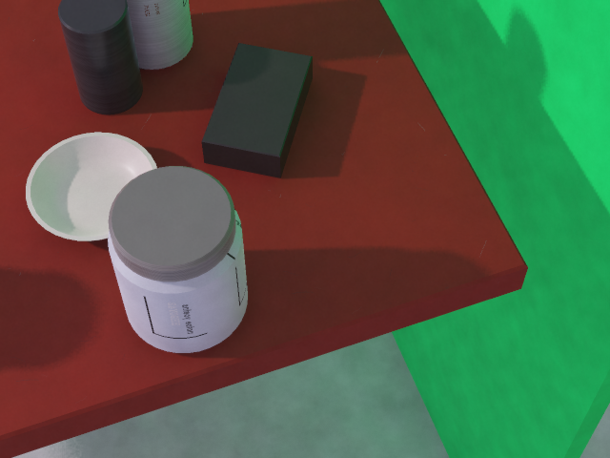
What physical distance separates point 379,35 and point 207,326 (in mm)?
272

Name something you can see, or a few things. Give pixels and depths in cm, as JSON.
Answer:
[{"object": "box", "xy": [257, 110], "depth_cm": 71.5}, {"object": "bowl", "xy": [83, 183], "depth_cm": 70.8}]

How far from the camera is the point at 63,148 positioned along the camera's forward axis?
2.325 ft

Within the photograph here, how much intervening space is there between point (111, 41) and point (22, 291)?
6.40 inches

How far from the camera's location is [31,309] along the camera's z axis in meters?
0.663

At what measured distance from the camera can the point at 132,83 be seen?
0.730 meters

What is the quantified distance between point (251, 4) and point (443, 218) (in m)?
0.223

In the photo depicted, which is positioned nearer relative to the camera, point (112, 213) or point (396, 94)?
point (112, 213)

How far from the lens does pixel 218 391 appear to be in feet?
4.754

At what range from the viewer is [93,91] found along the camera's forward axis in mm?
723

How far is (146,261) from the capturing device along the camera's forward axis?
1.869 ft

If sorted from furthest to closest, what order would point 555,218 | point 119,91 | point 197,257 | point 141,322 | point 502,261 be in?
point 555,218 → point 119,91 → point 502,261 → point 141,322 → point 197,257

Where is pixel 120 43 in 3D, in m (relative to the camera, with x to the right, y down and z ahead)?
(-0.115, -0.116, 0.695)

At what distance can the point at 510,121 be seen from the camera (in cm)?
89.8

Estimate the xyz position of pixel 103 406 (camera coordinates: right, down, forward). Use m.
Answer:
(-0.114, 0.101, 0.631)

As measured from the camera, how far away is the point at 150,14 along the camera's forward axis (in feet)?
2.348

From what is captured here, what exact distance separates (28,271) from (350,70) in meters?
0.257
